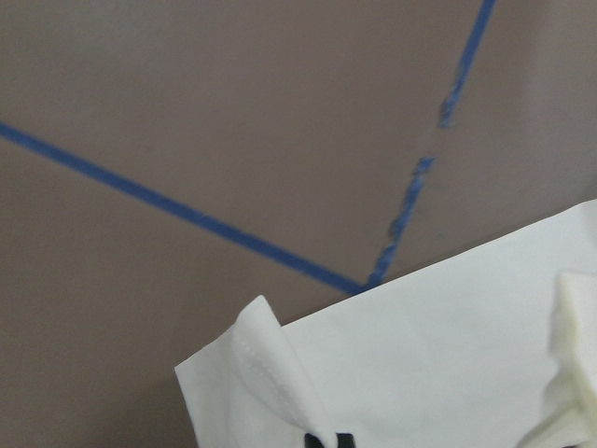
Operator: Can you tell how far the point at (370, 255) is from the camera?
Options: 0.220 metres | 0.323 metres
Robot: 0.323 metres
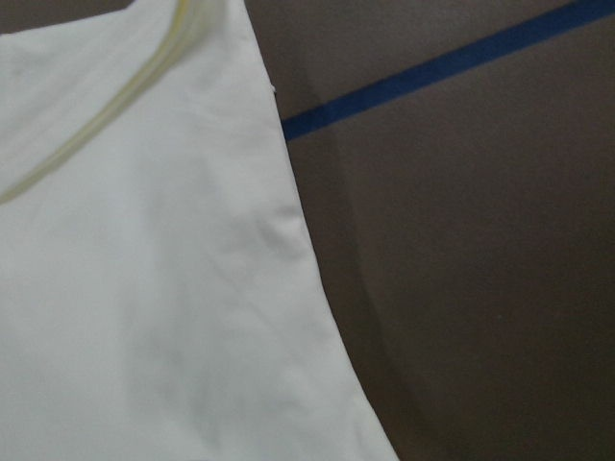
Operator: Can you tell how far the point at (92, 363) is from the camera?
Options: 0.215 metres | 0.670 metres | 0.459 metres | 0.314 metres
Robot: 0.215 metres
